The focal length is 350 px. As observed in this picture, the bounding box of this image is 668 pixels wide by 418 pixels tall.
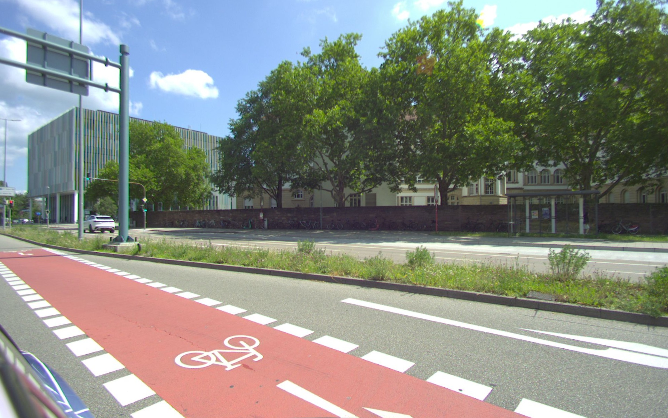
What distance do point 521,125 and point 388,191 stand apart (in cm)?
2082

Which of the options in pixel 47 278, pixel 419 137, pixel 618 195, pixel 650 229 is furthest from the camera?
pixel 618 195

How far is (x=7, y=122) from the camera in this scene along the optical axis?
128ft

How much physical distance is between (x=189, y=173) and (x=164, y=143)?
708 cm

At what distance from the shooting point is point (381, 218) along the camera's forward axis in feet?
106

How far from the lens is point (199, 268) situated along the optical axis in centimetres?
905

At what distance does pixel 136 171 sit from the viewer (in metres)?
46.9

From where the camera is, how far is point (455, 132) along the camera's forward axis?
97.9ft

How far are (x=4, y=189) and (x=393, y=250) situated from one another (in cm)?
4523

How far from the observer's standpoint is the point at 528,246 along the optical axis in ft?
56.2

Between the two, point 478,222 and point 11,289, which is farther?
point 478,222

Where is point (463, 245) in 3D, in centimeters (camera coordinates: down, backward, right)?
(198, -1908, 740)

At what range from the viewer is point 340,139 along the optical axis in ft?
87.2

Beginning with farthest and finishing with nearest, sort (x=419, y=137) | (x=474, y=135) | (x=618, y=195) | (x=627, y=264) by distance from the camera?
(x=618, y=195) → (x=419, y=137) → (x=474, y=135) → (x=627, y=264)

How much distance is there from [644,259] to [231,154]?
3321 centimetres

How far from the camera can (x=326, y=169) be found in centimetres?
3592

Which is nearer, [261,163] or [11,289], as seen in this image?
[11,289]

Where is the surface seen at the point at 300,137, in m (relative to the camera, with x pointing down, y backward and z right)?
(-6.38, -32.52, -2.68)

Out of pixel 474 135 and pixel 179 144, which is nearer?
pixel 474 135

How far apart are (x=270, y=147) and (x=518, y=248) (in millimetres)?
20945

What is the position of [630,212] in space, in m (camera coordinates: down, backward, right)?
(0.34, -25.60, 22.27)

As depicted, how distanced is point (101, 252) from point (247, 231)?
24711mm

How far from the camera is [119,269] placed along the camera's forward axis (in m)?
9.15
